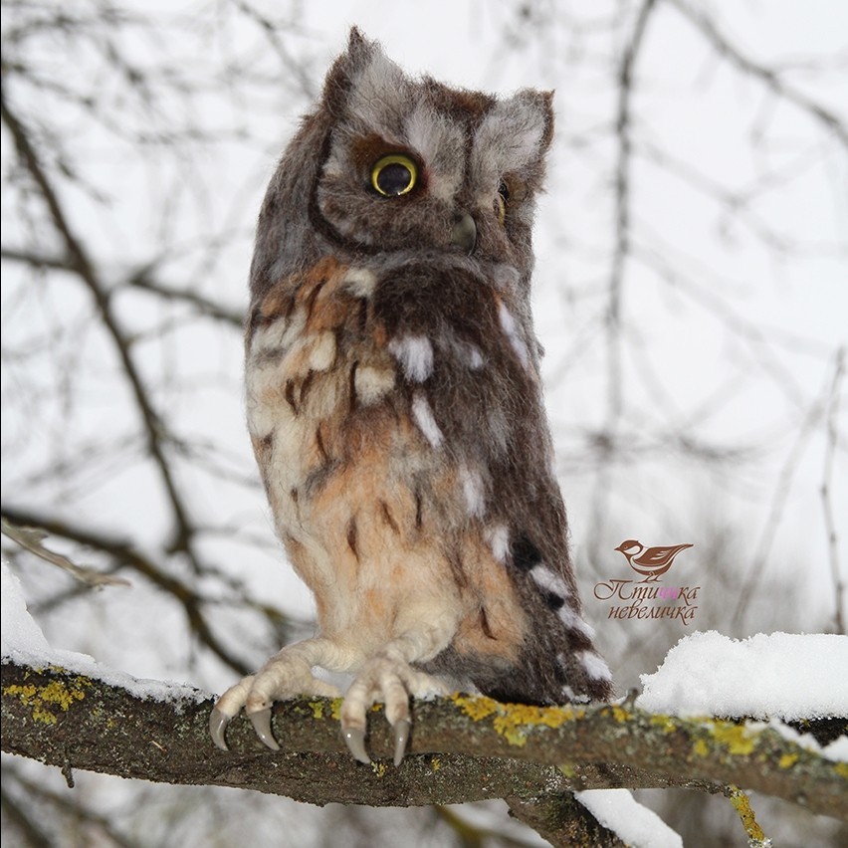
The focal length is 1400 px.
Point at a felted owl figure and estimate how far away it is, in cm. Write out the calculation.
Position in the image: (409, 407)
Edge pixels: (374, 44), (399, 760)
Size in the image = sqrt((399 - 374)^2 + (760 - 44)^2) = 716 px
True size ≈ 21.0 cm
Depth = focal length * true size / size in the image = 1400 * 21.0 / 716 = 41.1 cm
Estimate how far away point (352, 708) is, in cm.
36.6
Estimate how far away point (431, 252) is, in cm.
41.5
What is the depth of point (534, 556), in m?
0.407
